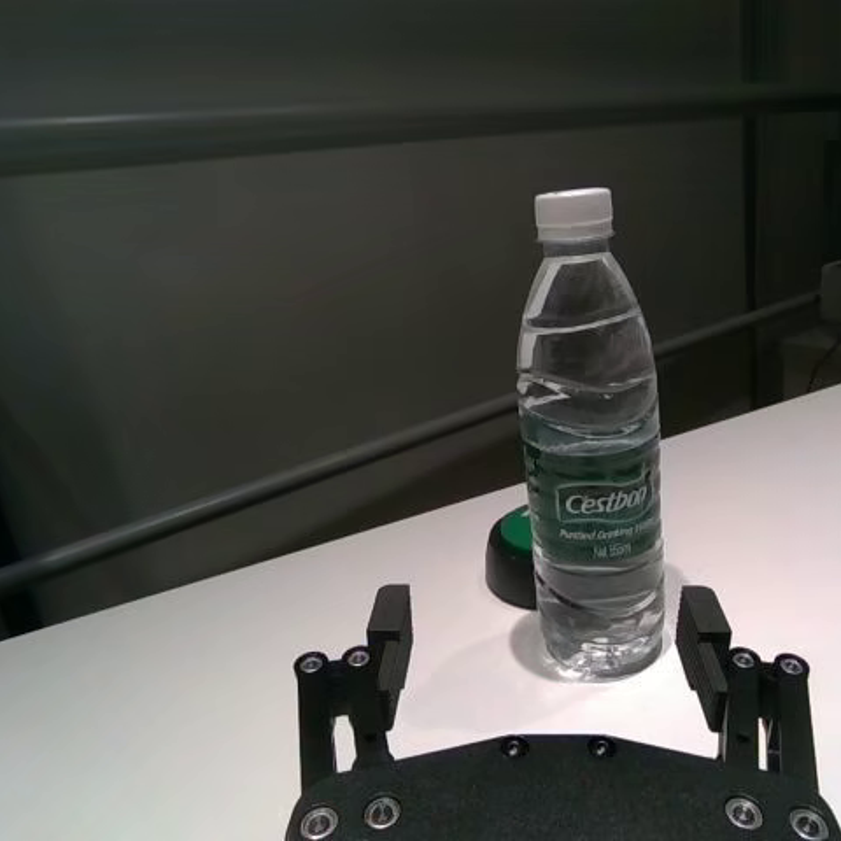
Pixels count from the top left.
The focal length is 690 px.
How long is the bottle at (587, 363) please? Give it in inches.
8.9 inches
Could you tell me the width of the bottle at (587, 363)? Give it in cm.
5.9 centimetres
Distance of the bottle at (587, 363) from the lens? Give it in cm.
28.5 centimetres
